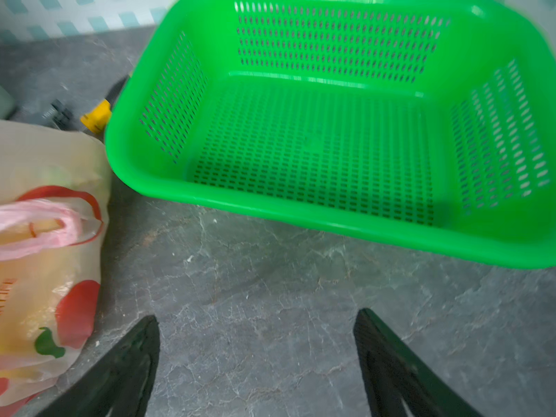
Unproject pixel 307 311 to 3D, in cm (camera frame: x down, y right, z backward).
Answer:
(9.4, 2.7, -23.7)

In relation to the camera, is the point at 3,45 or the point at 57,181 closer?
the point at 57,181

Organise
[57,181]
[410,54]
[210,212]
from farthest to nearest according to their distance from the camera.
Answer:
[410,54], [210,212], [57,181]

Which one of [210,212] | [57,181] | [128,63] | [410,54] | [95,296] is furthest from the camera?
[128,63]

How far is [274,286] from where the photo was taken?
24.4cm

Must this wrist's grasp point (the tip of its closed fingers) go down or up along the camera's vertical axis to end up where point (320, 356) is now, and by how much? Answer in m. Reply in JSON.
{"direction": "down", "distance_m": 0.078}

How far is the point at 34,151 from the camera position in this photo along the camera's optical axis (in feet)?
0.585

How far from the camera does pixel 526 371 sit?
22.8 cm

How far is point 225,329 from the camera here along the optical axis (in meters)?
0.226

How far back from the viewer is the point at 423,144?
0.309 metres

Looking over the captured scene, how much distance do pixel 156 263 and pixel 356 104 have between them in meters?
0.318

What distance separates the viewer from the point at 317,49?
1.030 ft

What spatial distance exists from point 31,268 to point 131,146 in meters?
0.115

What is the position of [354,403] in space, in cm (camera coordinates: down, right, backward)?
(15.5, 6.4, -21.2)

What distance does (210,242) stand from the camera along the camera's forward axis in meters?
0.257

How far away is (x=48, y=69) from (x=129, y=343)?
1.686ft

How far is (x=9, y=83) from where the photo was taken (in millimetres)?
338

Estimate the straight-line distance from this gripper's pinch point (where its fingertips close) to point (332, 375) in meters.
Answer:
0.162

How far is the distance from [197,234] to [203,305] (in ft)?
0.234

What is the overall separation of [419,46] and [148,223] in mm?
383

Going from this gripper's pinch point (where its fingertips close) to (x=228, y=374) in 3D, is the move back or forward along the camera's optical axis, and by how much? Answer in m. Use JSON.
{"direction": "forward", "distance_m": 0.117}

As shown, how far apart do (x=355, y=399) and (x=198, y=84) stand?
365 millimetres

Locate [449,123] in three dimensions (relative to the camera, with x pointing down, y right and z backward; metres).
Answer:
(-0.098, 0.209, -0.310)

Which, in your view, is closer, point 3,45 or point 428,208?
point 428,208

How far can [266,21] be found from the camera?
29.4 centimetres

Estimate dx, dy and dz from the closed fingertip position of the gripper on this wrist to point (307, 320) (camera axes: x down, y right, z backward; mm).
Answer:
(53, 36, -137)
